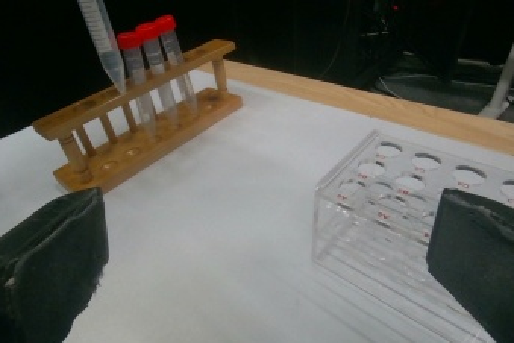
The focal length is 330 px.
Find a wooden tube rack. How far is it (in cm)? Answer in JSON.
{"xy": [102, 167], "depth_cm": 35.4}
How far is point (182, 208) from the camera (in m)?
0.31
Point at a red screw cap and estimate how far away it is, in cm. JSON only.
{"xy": [129, 41], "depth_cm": 30.9}
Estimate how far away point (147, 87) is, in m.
0.34
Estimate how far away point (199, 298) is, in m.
0.23
